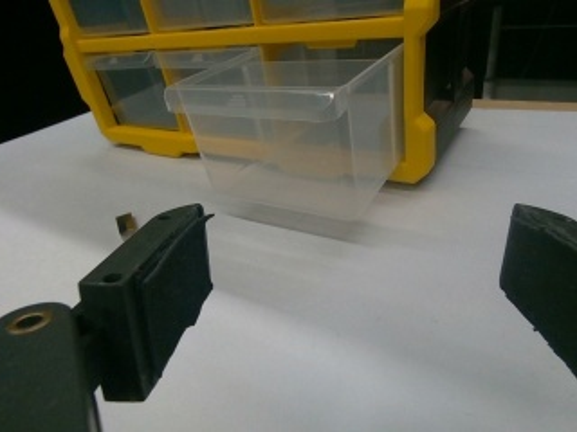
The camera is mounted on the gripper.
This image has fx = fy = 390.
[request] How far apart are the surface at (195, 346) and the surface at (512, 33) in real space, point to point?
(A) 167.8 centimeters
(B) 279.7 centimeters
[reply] A
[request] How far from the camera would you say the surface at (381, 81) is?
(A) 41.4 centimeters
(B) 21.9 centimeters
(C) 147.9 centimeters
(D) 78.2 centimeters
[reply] B
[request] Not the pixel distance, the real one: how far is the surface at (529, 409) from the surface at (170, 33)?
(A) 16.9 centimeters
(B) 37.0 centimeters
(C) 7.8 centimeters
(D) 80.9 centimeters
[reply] B
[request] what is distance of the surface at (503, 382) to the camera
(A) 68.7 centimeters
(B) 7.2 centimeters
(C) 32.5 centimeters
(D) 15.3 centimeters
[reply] D
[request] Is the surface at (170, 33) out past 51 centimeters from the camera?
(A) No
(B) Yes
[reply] A
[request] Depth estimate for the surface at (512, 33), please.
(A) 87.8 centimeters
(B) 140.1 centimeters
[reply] B
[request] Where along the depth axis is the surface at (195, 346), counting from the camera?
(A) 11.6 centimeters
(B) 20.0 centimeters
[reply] B
